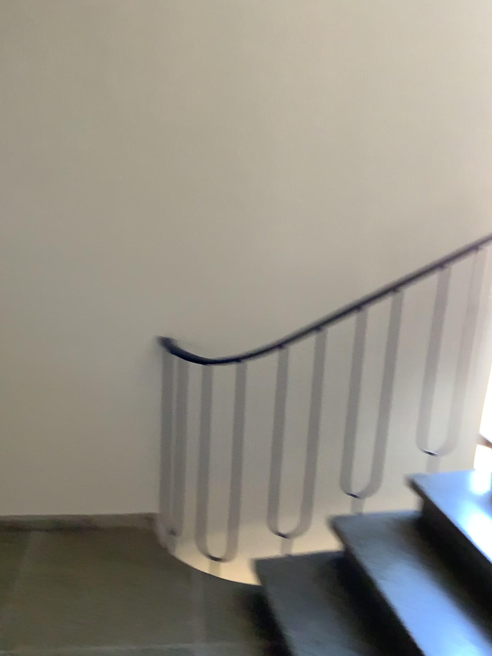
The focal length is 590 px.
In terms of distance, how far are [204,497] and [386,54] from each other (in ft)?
6.72

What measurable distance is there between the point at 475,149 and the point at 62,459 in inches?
87.0

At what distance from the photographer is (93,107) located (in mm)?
2218

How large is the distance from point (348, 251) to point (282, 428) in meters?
0.85

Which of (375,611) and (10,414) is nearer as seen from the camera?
(375,611)

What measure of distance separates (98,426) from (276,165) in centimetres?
134

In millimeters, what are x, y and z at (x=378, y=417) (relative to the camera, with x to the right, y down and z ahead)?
(579, 390, 2580)

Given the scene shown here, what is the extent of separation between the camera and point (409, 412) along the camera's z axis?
276cm

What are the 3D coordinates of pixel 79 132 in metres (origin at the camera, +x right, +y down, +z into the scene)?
(-0.64, -0.75, 2.24)

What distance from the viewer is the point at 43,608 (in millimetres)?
2163

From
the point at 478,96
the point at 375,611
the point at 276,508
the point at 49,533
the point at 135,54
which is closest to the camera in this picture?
the point at 375,611

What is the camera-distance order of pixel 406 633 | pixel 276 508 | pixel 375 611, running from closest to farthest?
pixel 406 633 → pixel 375 611 → pixel 276 508

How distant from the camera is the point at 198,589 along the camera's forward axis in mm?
2323

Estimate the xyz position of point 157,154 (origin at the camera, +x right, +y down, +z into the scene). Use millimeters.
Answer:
(-348, -680, 2294)

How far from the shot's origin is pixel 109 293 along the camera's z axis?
7.94 ft

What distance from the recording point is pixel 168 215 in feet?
7.76

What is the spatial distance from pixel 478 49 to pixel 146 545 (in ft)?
8.10

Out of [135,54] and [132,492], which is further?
[132,492]

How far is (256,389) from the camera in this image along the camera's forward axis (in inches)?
103

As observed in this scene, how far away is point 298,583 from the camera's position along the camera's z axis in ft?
7.19

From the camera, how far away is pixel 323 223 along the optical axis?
2.46 m

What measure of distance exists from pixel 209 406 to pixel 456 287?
3.98ft

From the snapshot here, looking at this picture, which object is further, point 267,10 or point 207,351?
point 207,351
